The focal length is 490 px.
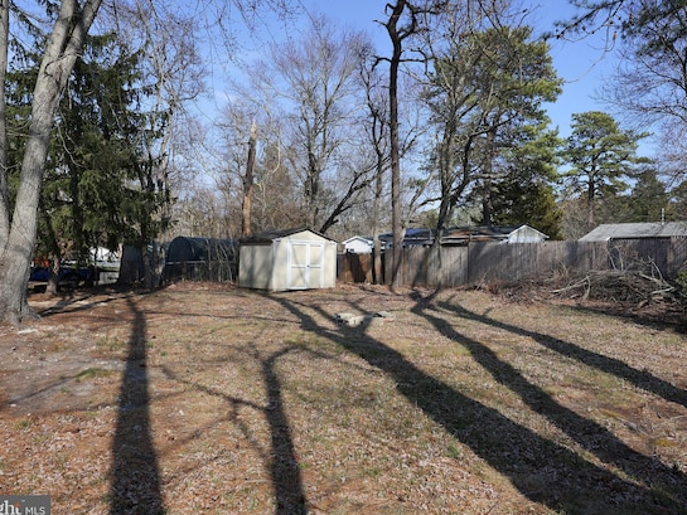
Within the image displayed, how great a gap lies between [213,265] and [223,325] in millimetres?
11456

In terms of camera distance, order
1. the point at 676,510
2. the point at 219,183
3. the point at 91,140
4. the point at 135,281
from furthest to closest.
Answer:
the point at 219,183
the point at 135,281
the point at 91,140
the point at 676,510

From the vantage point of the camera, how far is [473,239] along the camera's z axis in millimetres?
24893

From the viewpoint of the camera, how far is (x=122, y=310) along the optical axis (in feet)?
36.2

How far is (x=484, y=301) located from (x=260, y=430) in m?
10.7

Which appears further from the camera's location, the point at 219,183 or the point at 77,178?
the point at 219,183

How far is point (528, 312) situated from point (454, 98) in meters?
9.58

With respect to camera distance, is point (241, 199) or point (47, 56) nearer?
point (47, 56)

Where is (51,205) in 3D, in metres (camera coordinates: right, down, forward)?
(-7.48, -1.33, 13.05)

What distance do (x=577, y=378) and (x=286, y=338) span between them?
433cm

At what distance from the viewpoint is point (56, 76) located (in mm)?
8274

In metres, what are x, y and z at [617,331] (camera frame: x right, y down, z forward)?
(5.11, 1.39, 9.01)

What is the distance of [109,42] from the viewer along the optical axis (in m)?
13.9

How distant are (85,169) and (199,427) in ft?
36.5

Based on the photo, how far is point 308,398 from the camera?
5042 millimetres

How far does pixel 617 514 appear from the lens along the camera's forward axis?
2.95 m

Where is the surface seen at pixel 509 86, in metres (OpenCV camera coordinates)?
(6.53, -6.71, 19.03)

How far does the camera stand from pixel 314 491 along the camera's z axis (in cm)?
317

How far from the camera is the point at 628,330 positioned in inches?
361

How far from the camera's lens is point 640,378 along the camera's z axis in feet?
19.7

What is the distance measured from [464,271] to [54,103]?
13.8 metres

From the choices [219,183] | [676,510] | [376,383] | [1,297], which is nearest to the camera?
[676,510]
